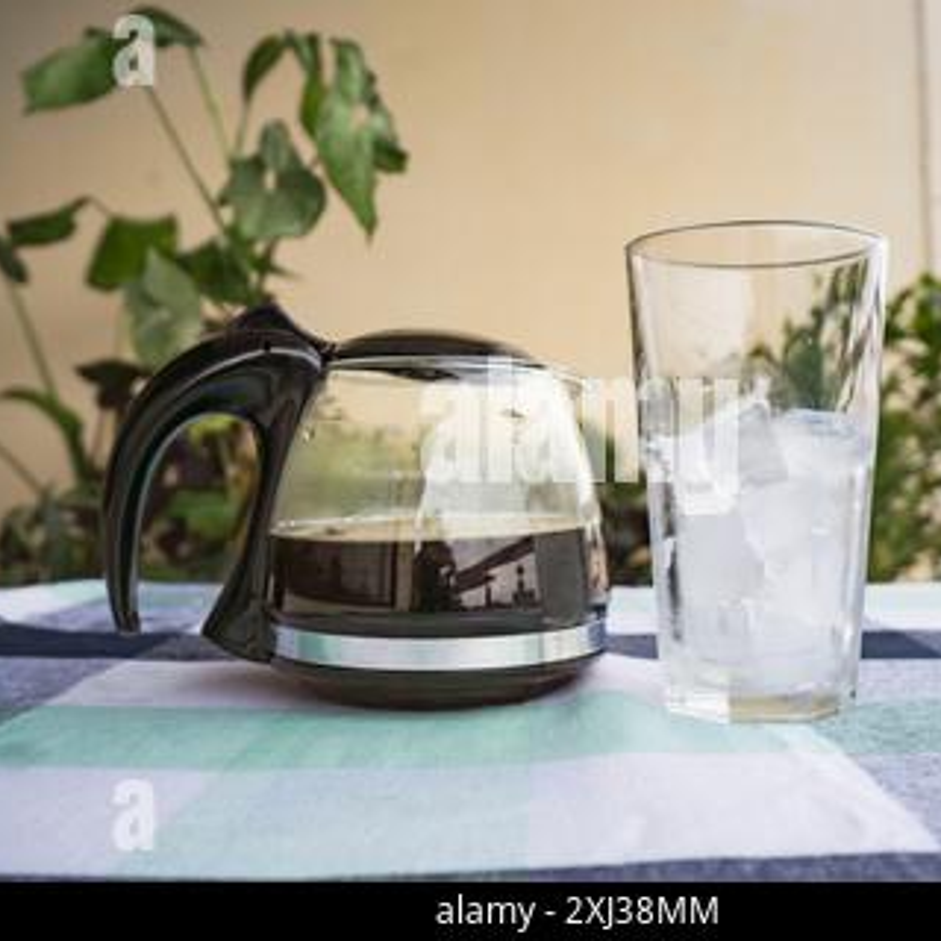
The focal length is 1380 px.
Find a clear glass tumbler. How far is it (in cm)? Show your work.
Location: (757, 457)
Endpoints: (757, 227), (763, 716)
Size in the image = √((763 - 757)² + (716 - 227)²) = 489 px
Real size ≈ 14.6 cm
Distance from the camera = focal length × real size / size in the image = 1380 × 14.6 / 489 = 41.2 cm
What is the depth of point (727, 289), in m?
0.41
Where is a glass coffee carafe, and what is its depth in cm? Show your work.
Location: (386, 513)
Endpoints: (133, 407), (604, 601)
Size in the image = √((604 - 133)² + (601 - 407)²) = 509 px
Real size ≈ 16.9 cm
Distance from the camera = focal length × real size / size in the image = 1380 × 16.9 / 509 = 45.8 cm
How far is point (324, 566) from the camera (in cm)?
44.2
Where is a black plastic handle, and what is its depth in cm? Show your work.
Location: (183, 395)
Endpoints: (136, 630), (257, 310)
Size in the image = √((257 - 136)² + (630 - 310)²) = 342 px
Real size ≈ 11.2 cm
Distance from the camera = focal length × real size / size in the image = 1380 × 11.2 / 342 = 45.2 cm
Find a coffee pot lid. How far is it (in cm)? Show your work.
Location: (380, 339)
Endpoints: (230, 324), (536, 363)
Size in the image = √((536 - 230)² + (363 - 324)²) = 308 px
Real size ≈ 10.2 cm
Distance from the camera = focal length × real size / size in the image = 1380 × 10.2 / 308 = 45.7 cm
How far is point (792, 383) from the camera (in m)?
0.41
